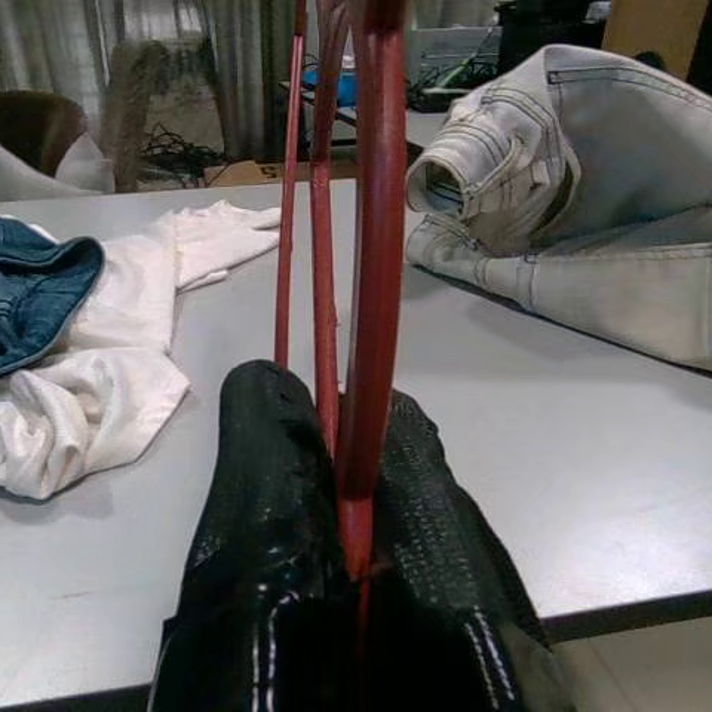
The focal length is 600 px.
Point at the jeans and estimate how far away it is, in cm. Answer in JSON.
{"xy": [583, 186], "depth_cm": 44.7}
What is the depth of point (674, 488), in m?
0.283
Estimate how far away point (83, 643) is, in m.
0.218
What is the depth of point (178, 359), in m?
0.400
